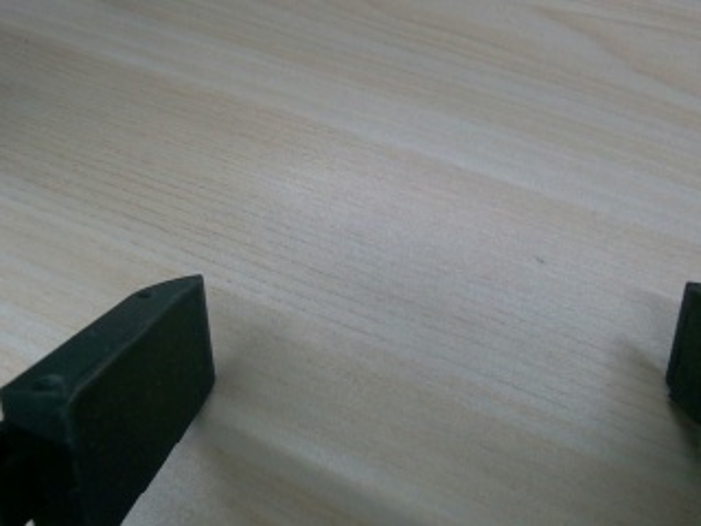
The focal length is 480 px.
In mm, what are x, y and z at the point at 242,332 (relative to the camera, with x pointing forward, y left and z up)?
(133, 29, -19)

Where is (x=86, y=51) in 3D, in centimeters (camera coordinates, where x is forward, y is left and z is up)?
(19.7, 10.4, 8.4)

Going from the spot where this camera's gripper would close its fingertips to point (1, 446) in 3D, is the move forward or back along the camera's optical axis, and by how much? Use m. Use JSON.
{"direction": "back", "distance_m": 0.055}

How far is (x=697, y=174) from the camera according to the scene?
0.477ft

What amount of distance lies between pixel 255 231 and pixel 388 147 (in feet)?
0.172

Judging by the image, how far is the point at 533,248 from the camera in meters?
0.138

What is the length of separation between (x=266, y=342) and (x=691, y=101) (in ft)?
0.552

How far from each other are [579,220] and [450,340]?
0.057m

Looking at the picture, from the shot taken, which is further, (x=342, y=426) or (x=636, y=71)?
(x=636, y=71)

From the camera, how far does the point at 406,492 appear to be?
11.0cm

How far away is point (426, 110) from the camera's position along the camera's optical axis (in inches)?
6.61

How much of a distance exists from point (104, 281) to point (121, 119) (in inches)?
2.75

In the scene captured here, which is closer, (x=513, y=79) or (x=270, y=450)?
(x=270, y=450)

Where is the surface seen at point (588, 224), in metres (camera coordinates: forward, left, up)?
(0.140, -0.073, 0.012)

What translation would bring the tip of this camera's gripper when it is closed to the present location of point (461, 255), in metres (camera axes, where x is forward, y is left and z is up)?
(0.028, -0.014, 0.009)

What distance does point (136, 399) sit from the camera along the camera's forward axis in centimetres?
6.7

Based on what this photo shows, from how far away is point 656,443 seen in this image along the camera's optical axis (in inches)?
4.22

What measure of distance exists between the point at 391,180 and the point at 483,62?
66 mm

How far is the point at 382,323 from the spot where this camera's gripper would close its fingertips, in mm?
24

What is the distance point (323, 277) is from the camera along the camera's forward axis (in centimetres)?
13.9

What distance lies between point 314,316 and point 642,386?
0.290ft

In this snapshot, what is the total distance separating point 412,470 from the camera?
4.42 inches

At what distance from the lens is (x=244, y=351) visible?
0.427ft

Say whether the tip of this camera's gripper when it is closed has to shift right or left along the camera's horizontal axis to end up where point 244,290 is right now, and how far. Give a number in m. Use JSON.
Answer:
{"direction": "left", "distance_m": 0.049}

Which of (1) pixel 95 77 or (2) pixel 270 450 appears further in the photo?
(1) pixel 95 77
